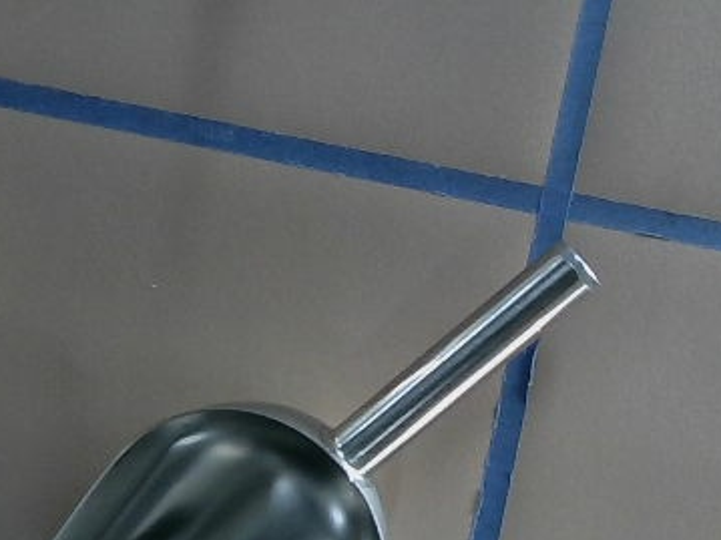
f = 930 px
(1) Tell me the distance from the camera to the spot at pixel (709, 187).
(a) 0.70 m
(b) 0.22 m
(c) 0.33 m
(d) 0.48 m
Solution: c
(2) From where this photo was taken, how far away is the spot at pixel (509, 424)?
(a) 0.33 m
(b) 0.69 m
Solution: a
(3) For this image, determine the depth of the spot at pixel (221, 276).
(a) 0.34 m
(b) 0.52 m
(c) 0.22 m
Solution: a
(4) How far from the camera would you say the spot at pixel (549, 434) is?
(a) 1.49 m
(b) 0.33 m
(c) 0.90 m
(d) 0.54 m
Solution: b
